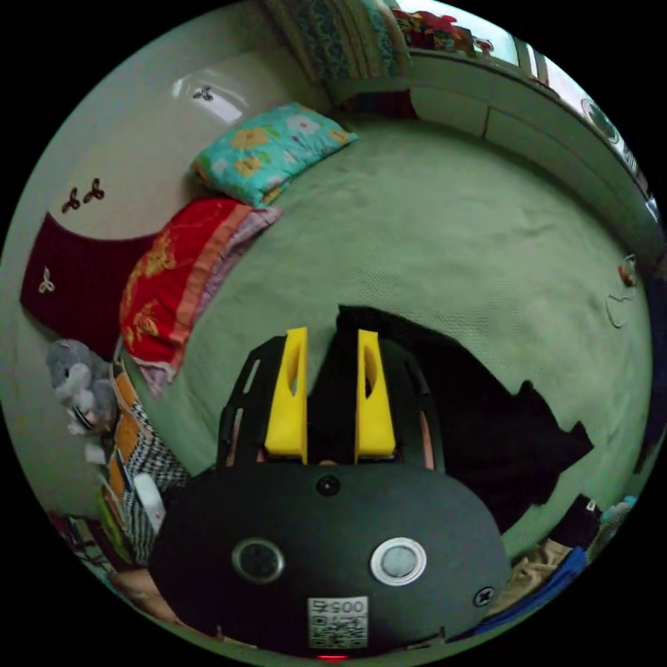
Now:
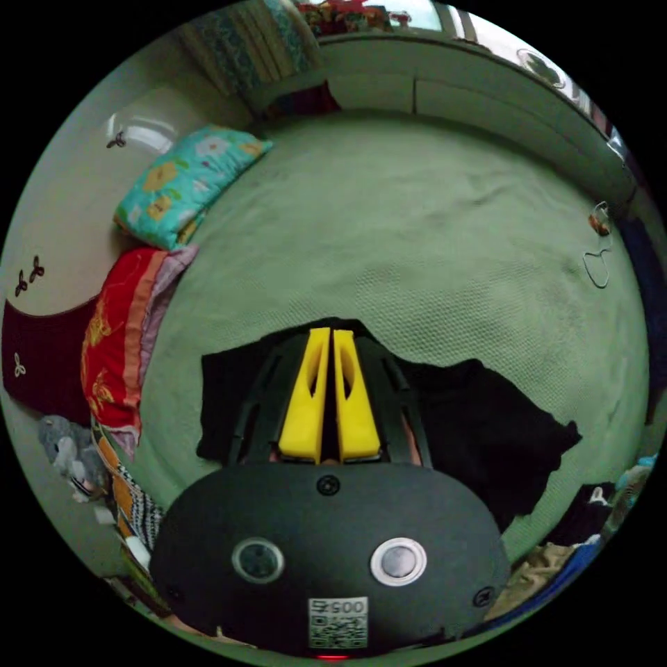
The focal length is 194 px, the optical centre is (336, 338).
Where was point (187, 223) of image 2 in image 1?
[274, 187]
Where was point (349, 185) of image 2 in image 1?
[430, 194]
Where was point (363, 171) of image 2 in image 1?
[442, 185]
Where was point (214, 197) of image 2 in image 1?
[300, 171]
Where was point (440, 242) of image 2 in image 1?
[499, 260]
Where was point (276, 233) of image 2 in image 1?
[366, 217]
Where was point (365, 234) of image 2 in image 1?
[444, 238]
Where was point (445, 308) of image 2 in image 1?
[497, 309]
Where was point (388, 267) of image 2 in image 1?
[459, 268]
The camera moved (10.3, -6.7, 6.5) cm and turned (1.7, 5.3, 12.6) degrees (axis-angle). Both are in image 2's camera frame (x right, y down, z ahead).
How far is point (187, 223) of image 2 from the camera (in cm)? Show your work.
Match in image 1: (274, 187)
Lens distortion: too large to triangulate
Depth by eye: about 44.9 cm
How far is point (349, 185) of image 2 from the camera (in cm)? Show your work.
Match in image 1: (430, 194)
Lens distortion: too large to triangulate
Depth by eye: about 39.4 cm
